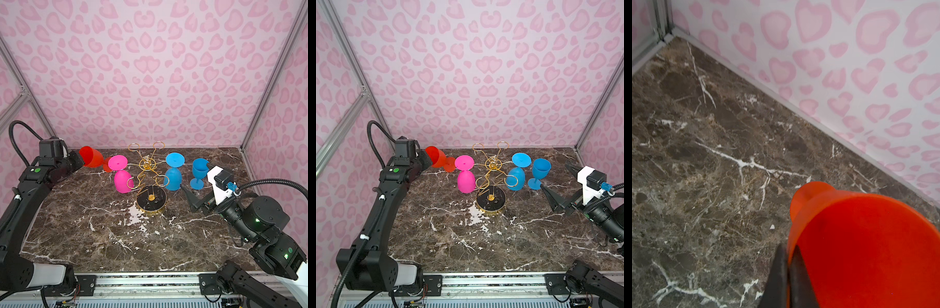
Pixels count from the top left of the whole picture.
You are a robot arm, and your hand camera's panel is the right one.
- Report the point-to-point distance between pixel (853, 142) and pixel (753, 216). Report lengths in cm. Leave out the unit.
= 39.4
- How far does the camera sit from pixel (853, 142) (cm)? Leave out the unit.
= 57.7
- what depth is pixel (817, 63) at
Report lengths in cm. Leave out the unit.
= 40.8
- Could you estimate how far pixel (753, 216) is from the camera (cm)? Leave out the unit.
= 36.3
